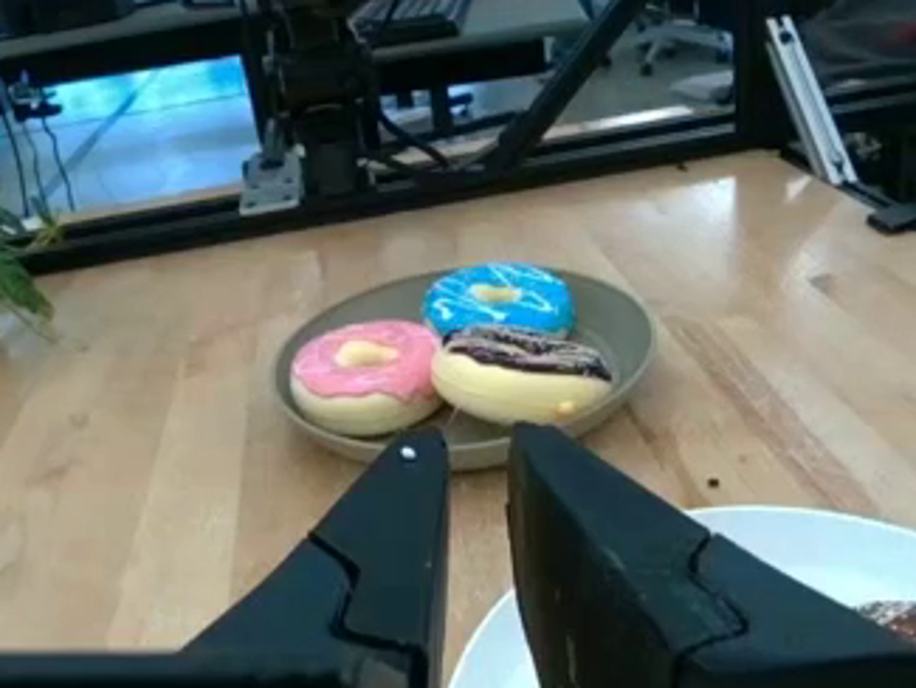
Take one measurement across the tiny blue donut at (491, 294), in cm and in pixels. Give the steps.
True span: about 7.8 cm
Edges: (426, 300), (570, 300)
Span in the image = 570 - 426 = 144 px
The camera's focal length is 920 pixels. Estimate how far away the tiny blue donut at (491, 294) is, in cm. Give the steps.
Distance from the camera = focal length * true span / span in the image = 920 * 7.8 / 144 = 49.8 cm
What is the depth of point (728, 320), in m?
0.506
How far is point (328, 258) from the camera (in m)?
0.692
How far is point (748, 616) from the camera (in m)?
0.062
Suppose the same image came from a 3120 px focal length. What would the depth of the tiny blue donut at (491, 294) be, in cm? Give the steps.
Distance from the camera = focal length * true span / span in the image = 3120 * 7.8 / 144 = 169.0 cm
